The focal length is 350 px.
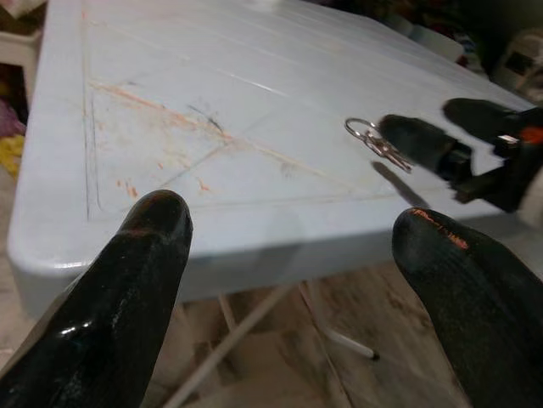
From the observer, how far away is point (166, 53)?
35.4 centimetres

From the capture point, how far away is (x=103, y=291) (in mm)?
60

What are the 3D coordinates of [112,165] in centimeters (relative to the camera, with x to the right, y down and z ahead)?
(-9.5, -2.2, 20.4)

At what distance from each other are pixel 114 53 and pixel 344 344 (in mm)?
874

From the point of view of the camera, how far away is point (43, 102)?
0.233 meters

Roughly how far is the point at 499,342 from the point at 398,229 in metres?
0.044

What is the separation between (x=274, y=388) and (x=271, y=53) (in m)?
0.741

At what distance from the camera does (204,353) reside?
84.1 centimetres

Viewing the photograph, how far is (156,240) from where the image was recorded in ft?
0.243

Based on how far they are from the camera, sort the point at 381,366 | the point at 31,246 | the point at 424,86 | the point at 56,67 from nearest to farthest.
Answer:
the point at 31,246 → the point at 56,67 → the point at 424,86 → the point at 381,366

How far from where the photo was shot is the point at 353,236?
0.712 feet

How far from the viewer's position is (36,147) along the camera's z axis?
0.199 metres

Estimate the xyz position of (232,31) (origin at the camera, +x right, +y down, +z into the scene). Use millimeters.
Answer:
(-56, -236, 476)

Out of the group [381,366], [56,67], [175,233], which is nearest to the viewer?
[175,233]

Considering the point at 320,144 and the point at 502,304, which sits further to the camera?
the point at 320,144

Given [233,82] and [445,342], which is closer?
[445,342]

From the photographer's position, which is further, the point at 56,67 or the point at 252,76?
the point at 252,76

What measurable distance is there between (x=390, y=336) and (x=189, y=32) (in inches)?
36.43

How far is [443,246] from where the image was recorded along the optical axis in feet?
0.270

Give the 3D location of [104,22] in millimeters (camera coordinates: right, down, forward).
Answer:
(-184, -198, 378)

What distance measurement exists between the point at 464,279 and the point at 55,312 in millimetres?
79

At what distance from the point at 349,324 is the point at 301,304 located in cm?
14.8

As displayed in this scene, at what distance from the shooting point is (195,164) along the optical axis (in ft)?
0.738
